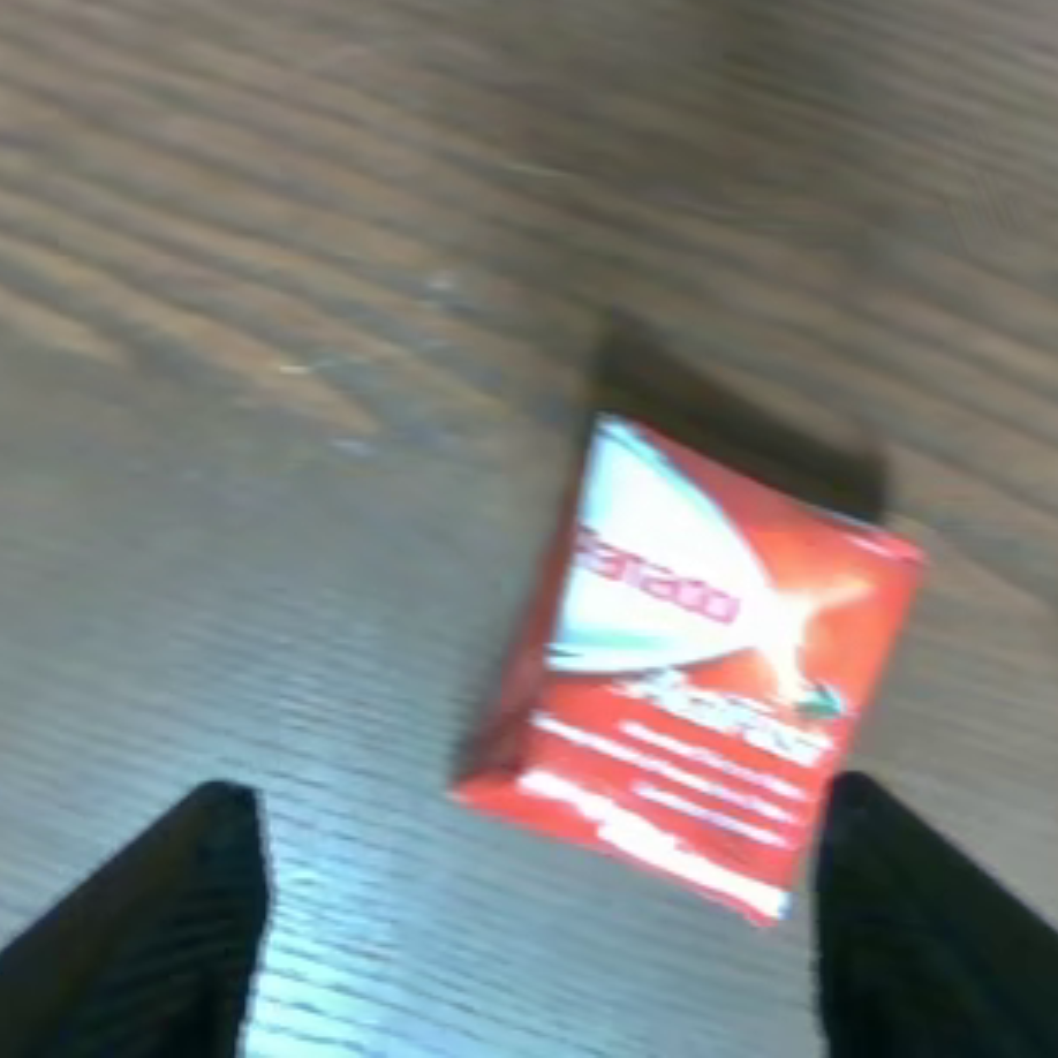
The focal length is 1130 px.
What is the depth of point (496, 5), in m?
0.264
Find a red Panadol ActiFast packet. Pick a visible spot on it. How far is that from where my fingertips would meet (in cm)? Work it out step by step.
Where the fingertips would meet: pixel (498, 835), depth ≈ 9.5 cm
Red Panadol ActiFast packet: pixel (720, 596), depth ≈ 22.1 cm
Ahead = object depth - fingertip depth = 22.1 - 9.5 = 12.6 cm
Right of the fingertips ≈ 4.2 cm
Down from the fingertips ≈ -0.3 cm
Straight-line distance = √(ahead² + right² + down²) = √(12.6² + 4.2² + (-0.3)²) = 13.3 cm
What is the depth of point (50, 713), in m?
0.252
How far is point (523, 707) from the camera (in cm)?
22.4
